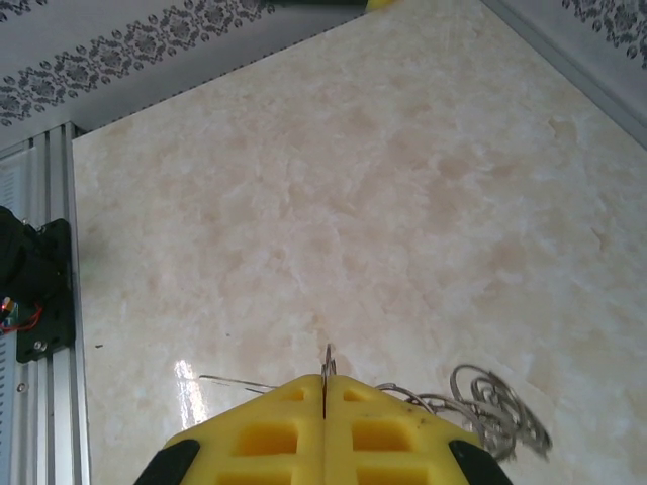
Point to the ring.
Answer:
(497, 412)

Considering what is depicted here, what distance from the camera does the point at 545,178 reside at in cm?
46.5

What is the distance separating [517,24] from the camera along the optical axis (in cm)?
59.5

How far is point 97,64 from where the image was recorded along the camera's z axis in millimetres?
627

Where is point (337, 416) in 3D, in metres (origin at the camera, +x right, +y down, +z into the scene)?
(0.002, 0.030, 0.071)

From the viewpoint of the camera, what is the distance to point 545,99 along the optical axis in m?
0.517

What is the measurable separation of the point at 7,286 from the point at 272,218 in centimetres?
31.2

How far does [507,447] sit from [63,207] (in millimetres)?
652

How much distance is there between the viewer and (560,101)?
1.677ft

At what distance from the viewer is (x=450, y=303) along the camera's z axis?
0.419m

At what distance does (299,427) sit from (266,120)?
578 millimetres

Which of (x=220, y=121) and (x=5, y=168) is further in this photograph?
(x=5, y=168)

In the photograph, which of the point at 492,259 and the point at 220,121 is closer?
the point at 492,259

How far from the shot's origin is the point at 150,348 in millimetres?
460

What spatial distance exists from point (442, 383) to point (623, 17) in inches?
18.74

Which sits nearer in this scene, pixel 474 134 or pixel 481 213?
pixel 481 213

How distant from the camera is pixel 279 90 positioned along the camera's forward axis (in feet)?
2.039

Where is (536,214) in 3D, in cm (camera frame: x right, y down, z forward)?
(24.0, -3.6, 44.6)
